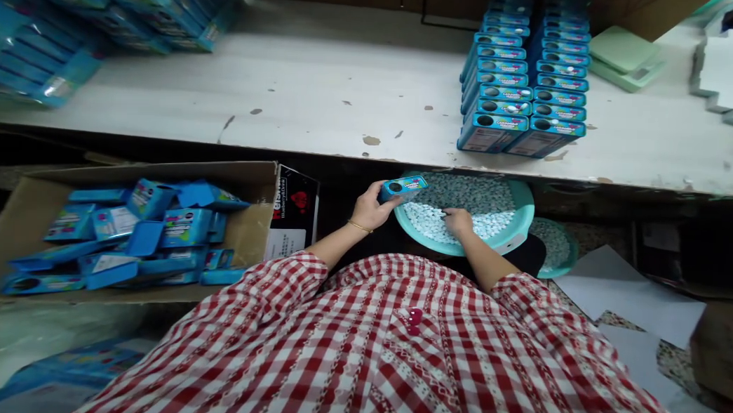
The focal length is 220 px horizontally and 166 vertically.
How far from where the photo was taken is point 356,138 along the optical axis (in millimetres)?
410

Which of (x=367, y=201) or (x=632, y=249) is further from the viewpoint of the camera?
(x=632, y=249)

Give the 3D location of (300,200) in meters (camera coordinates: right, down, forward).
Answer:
(-0.135, -0.019, 0.504)

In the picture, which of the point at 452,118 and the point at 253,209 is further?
the point at 253,209

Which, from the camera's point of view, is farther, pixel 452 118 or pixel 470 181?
pixel 470 181

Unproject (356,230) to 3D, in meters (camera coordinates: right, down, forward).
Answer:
(-0.013, 0.050, 0.366)

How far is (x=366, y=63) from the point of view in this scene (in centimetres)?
43.9

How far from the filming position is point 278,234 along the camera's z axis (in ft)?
1.43

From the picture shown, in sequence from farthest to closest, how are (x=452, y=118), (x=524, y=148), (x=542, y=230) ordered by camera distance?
(x=542, y=230)
(x=452, y=118)
(x=524, y=148)

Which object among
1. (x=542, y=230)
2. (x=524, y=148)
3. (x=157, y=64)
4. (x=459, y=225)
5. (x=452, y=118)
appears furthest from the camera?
(x=542, y=230)

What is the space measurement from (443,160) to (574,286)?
1.10m

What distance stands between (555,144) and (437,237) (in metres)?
0.34

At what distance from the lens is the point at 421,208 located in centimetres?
52.4

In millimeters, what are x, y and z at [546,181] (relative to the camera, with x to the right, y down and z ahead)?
(337, -60, 356)

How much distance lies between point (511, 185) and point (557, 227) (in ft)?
2.03

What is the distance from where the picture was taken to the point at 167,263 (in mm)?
528

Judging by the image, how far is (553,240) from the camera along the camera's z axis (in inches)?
32.06

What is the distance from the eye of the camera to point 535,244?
50.8 centimetres

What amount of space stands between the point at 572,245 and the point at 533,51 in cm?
96.6

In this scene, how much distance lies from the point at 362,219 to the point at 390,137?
0.681 feet

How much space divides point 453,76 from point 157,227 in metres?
0.73

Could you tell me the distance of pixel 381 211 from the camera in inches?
14.91

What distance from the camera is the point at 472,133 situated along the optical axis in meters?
0.30
